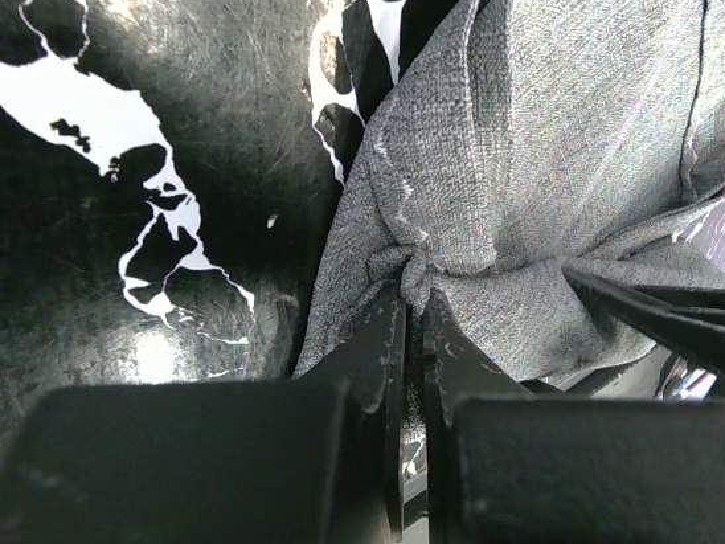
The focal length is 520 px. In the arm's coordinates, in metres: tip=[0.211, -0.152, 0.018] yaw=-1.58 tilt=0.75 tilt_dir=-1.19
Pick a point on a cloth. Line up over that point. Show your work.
Cloth: at (557, 133)
Spot straight below the gripper: (418, 298)
Error right in the picture: about 0.068 m
Error up in the picture: about 0.029 m
Picture right, in the arm's axes = (cos(yaw), sin(yaw)) = (cos(-1.58), sin(-1.58)) = (-0.009, -1.000)
Picture up, in the arm's axes = (-sin(yaw), cos(yaw)) = (1.000, -0.009)
Move = error right * picture right + error up * picture up = 0.068 * (-0.009, -1.000) + 0.029 * (1.000, -0.009) = (0.028, -0.068) m
New position = tip + move = (0.211, -0.152) + (0.028, -0.068) = (0.239, -0.220) m
Length of the move = sqrt(0.028^2 + (-0.068)^2) = 0.074 m
Lined up before moving (within 0.02 m)? 0.074 >= 0.02, so no
